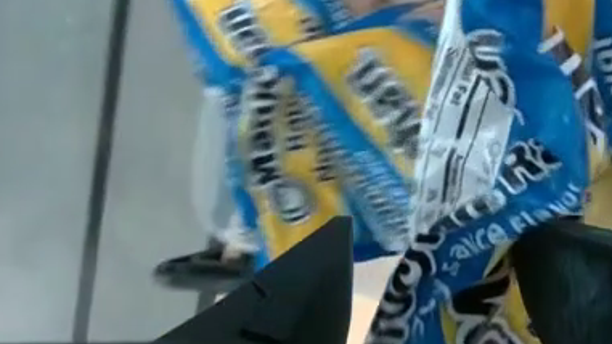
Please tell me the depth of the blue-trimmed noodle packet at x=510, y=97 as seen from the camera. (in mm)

91 millimeters

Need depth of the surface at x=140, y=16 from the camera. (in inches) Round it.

65 inches

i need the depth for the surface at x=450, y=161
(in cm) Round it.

9 centimeters

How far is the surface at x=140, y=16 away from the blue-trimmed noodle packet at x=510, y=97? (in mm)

1721 millimeters

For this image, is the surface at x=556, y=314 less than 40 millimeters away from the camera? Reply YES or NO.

NO

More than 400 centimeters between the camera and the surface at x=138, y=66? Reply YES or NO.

NO

